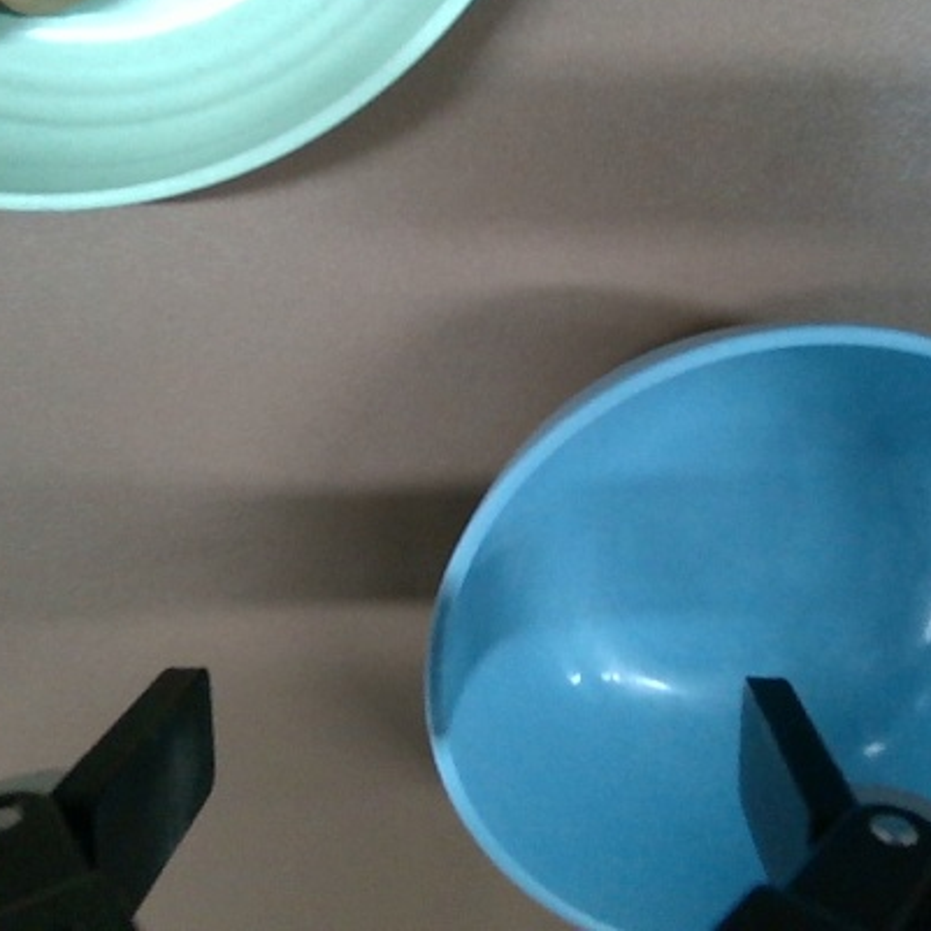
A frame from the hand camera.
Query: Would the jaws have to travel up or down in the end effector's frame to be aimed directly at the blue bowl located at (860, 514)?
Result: up
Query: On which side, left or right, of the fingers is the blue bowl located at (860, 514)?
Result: right
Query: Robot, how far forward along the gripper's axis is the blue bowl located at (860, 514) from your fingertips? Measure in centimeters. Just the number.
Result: 4.5
